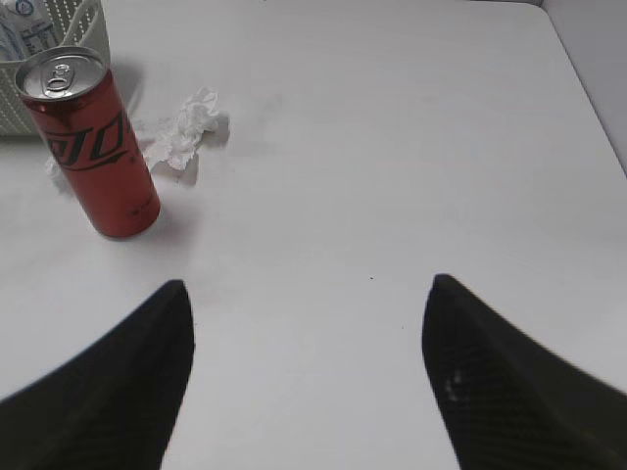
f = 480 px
the basket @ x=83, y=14 vertical alignment error from the tool axis, hand camera = 59 mm up
depth of the basket = 451 mm
fingertip-to-basket lateral offset = 203 mm to the left
